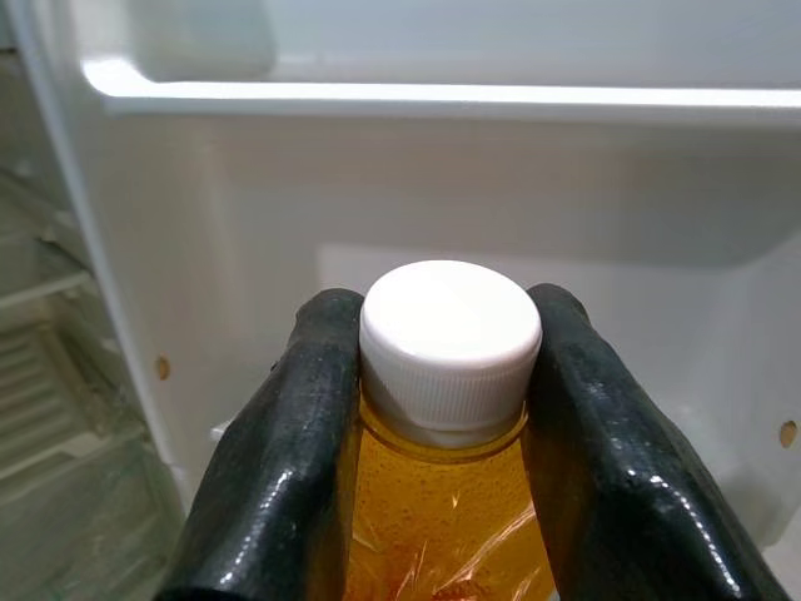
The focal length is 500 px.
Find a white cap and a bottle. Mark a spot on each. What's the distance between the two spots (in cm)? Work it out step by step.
White cap: at (452, 332), depth ~ 7.2 cm
Bottle: at (446, 529), depth ~ 9.0 cm
Offset in the image plane ~ 3.7 cm
Depth offset = 9.0 - 7.2 = 1.8 cm
Distance = sqrt(offset in the image plane**2 + depth offset**2) = sqrt(3.7**2 + 1.8**2) = 4.1 cm
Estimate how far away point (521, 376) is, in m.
0.073
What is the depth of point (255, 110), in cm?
21.7
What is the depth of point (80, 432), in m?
0.484
